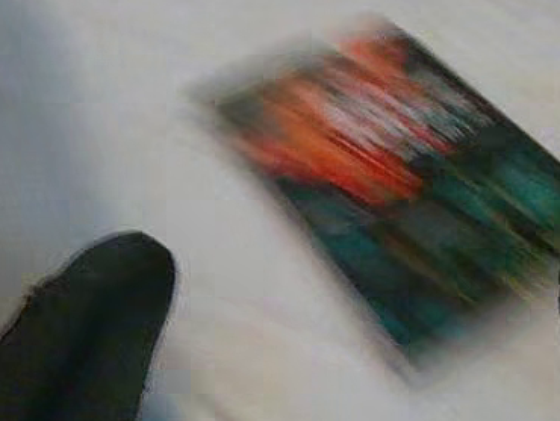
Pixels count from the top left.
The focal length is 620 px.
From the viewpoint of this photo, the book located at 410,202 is 32.7 cm away.
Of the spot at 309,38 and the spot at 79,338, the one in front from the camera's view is the spot at 79,338.
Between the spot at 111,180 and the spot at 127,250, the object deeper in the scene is the spot at 111,180.
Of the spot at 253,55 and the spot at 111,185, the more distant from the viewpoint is the spot at 253,55.
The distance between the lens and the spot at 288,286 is 29.4 cm.
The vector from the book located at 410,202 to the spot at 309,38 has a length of 16.2 cm.
